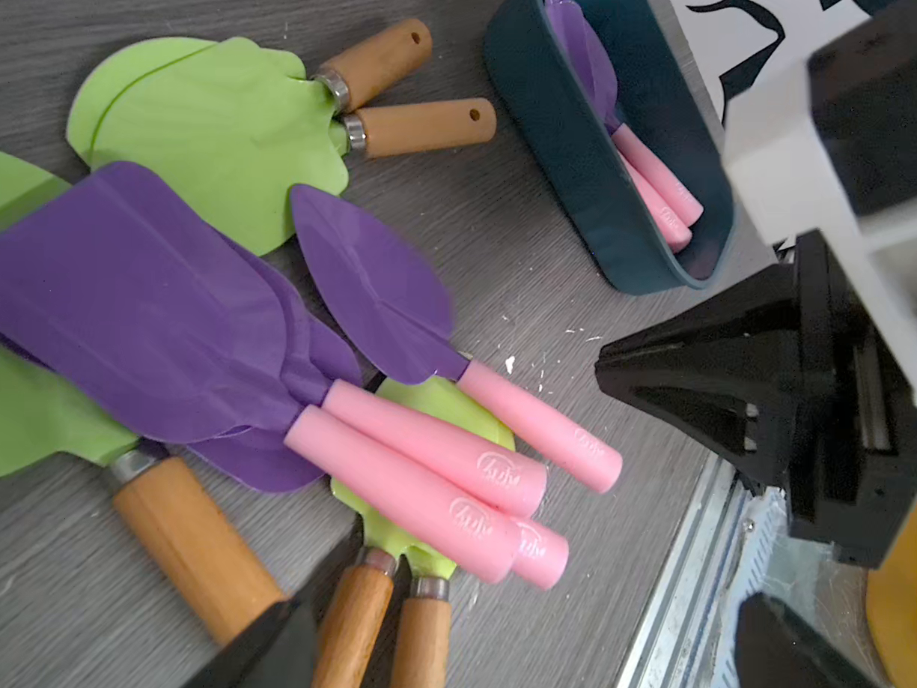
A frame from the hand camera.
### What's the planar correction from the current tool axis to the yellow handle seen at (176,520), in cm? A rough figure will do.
11 cm left / 3 cm down

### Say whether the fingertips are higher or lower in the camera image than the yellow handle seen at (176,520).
Lower

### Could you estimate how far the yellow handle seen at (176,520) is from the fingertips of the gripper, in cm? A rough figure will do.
Around 13 cm

